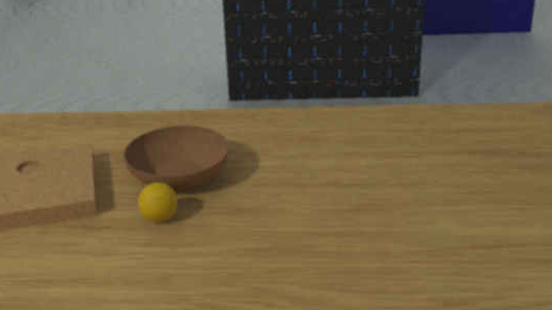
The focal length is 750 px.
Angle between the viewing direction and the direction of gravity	61°
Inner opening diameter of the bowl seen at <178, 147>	12 centimeters
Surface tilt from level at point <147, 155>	44°
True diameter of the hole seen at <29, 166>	3 centimeters
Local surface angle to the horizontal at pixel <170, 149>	41°
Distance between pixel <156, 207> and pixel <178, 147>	16 centimeters
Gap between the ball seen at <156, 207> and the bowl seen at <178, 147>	1 centimeter
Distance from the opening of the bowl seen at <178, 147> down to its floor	4 centimeters
